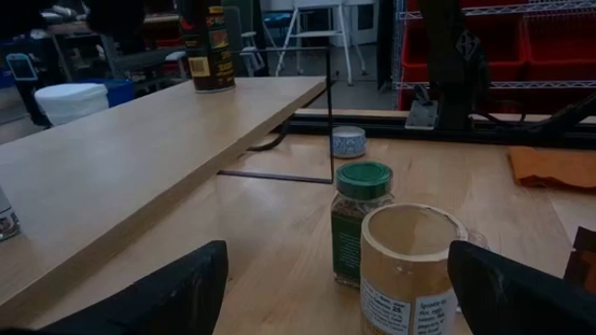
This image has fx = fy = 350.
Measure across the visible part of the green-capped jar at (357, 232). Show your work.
Actual size ~ 11.3 cm
Endpoints: (350, 284), (368, 161)
Apparent size = sqrt((368 - 350)**2 + (284 - 161)**2) = 124 px
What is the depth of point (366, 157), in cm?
58.7
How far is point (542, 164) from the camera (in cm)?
49.9
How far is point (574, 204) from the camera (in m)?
0.416
